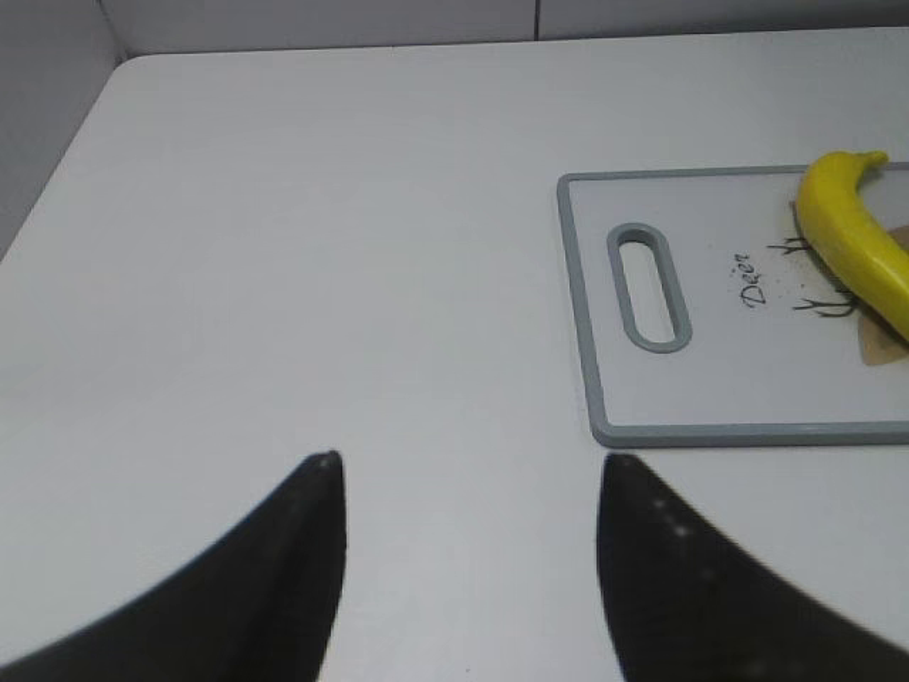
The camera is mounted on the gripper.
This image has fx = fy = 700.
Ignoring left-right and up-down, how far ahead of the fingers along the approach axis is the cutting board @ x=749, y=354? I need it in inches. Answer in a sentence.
The forward offset of the cutting board @ x=749, y=354 from the gripper's fingertips along the gripper's pointing direction is 10.8 in.
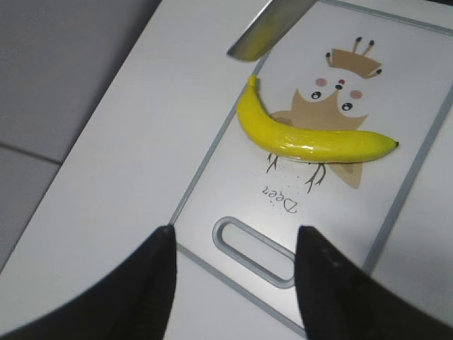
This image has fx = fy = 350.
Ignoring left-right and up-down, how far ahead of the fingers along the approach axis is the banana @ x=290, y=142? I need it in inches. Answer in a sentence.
The forward offset of the banana @ x=290, y=142 from the gripper's fingertips along the gripper's pointing direction is 10.3 in.
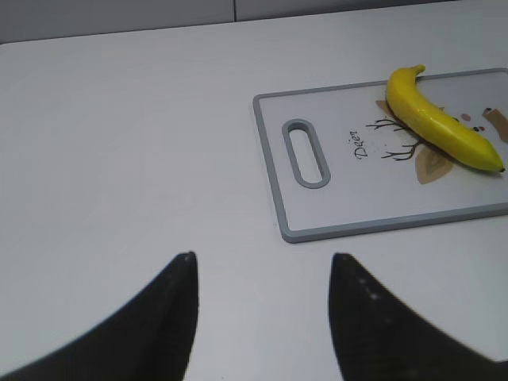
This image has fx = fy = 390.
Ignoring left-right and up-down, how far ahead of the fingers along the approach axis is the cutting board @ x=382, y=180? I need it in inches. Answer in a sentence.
The forward offset of the cutting board @ x=382, y=180 from the gripper's fingertips along the gripper's pointing direction is 11.7 in.
